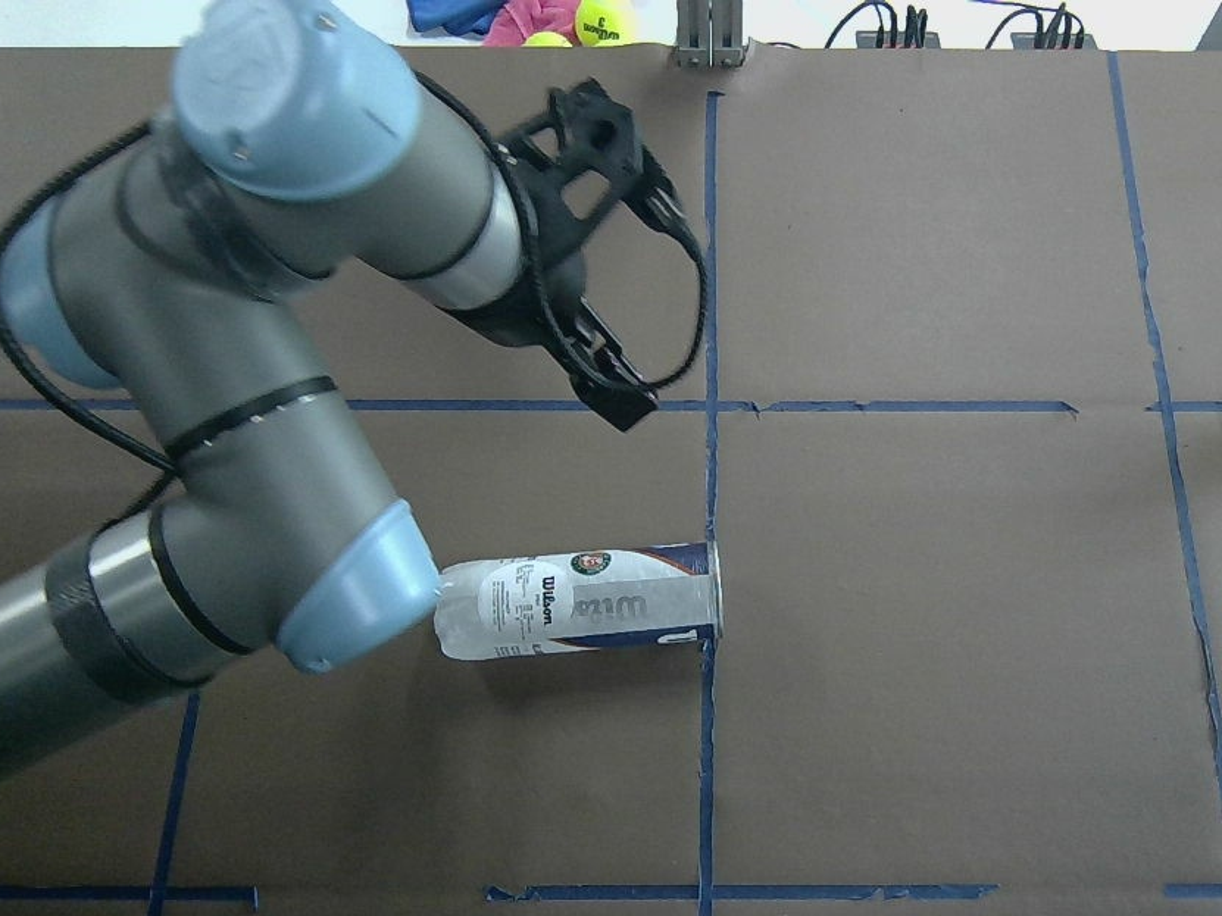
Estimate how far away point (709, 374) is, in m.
0.907
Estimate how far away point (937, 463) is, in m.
0.885
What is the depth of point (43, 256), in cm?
40.5
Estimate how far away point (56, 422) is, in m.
0.888
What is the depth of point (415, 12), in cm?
118.5
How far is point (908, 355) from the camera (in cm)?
92.1
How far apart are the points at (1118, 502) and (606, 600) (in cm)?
43.7
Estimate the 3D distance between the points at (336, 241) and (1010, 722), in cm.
60.1
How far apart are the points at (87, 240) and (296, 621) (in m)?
0.169
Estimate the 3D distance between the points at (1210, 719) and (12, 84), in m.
1.257
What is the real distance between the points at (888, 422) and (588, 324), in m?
0.380
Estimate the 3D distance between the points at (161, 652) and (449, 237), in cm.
21.2
